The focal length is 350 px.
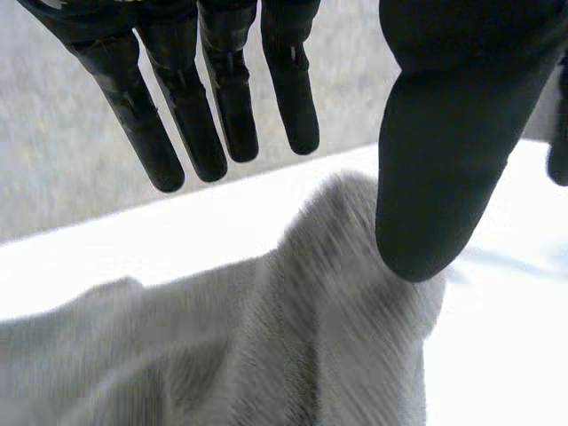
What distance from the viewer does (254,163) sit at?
2.530 ft

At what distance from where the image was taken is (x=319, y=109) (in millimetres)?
797

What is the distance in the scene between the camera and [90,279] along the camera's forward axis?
479 millimetres
